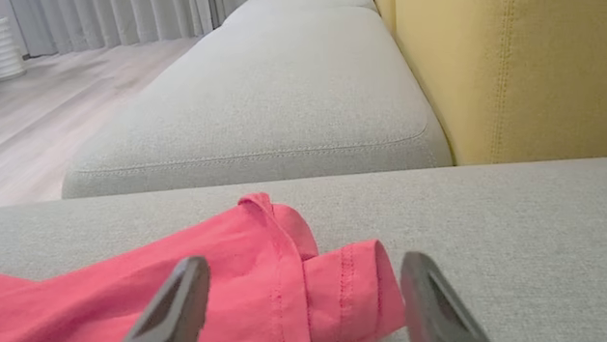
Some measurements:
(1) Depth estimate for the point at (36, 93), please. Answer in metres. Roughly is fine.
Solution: 2.78
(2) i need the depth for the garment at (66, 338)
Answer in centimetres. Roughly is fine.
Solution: 23
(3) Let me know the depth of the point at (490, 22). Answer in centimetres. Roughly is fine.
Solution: 53
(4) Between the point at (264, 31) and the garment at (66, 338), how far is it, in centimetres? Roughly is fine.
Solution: 114
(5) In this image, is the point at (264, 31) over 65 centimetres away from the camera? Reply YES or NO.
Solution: YES
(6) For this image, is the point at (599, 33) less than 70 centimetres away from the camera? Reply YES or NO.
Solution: YES
